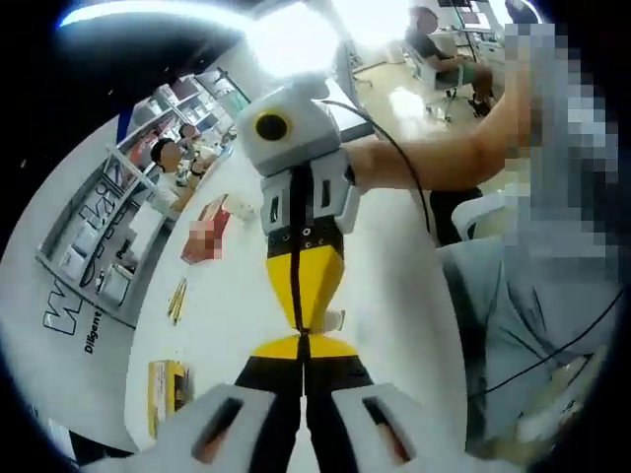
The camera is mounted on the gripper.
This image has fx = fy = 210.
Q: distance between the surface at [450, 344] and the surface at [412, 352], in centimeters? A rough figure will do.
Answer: around 5 centimeters
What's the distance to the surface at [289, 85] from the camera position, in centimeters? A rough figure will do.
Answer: around 13 centimeters
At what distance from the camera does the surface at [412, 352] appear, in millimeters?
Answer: around 196 millimeters
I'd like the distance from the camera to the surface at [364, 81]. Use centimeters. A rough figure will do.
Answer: around 325 centimeters
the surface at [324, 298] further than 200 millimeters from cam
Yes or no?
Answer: no
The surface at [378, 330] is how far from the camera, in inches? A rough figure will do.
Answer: around 9 inches
